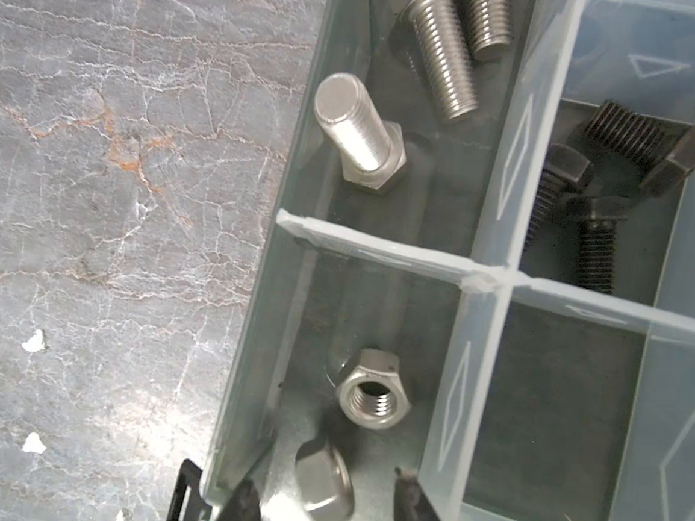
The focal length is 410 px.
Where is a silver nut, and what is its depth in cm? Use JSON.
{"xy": [323, 491], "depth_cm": 15.0}
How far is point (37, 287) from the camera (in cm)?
18.1
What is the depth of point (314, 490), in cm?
15.1
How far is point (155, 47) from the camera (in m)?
0.18
